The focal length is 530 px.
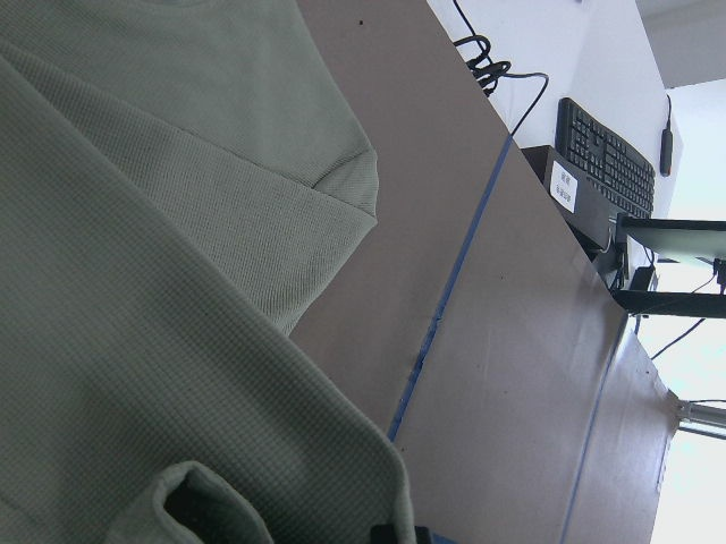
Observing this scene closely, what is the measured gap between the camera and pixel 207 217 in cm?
31.8

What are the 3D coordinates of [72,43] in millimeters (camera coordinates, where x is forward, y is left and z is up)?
(264, 146, 116)

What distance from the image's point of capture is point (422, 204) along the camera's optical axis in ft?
1.53

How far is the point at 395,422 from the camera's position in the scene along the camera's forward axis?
0.45m

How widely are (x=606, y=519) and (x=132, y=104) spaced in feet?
2.83

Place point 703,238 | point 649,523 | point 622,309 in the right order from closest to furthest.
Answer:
point 703,238
point 622,309
point 649,523

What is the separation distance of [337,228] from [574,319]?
0.45 meters

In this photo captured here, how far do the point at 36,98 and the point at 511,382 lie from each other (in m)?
0.52

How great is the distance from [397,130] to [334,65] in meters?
0.08

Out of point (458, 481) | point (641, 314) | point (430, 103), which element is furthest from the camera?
point (641, 314)

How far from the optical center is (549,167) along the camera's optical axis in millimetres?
710

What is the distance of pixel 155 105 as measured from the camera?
0.967ft

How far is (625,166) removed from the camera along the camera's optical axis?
3.375 ft

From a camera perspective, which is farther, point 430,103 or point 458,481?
point 458,481

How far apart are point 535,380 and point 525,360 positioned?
0.04m

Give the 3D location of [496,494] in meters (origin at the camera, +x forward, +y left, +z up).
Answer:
(0.571, -0.144, -0.238)

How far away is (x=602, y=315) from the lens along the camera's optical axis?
0.77m

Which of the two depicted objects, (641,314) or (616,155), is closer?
(641,314)

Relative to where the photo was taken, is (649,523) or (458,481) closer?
(458,481)

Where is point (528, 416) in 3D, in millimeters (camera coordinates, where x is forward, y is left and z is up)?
(618, -192, -166)

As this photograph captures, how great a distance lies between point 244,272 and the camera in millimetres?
338

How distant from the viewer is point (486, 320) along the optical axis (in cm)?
54.7

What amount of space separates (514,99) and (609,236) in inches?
12.67
